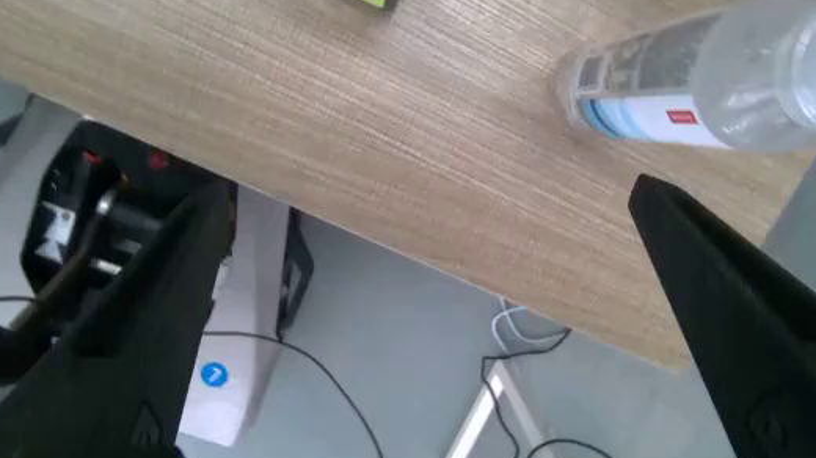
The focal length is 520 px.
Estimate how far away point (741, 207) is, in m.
0.358
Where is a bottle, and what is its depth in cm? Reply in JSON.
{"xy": [760, 76], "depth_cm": 16.0}
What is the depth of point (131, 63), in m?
0.321
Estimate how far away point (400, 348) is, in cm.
118.7
